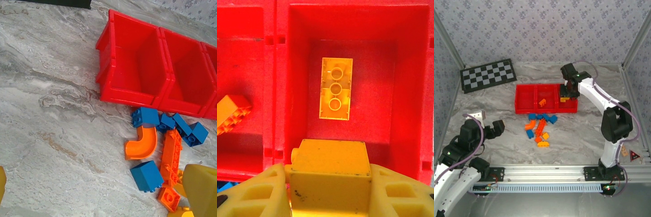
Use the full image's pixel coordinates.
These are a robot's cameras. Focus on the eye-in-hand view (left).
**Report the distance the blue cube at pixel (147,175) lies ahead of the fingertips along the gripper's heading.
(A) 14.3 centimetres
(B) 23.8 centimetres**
(A) 14.3 centimetres

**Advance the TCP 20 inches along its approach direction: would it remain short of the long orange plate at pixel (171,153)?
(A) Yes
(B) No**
(B) No

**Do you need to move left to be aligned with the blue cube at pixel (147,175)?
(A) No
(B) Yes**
(A) No

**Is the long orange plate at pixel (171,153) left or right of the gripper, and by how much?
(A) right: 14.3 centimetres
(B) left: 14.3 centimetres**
(A) right: 14.3 centimetres

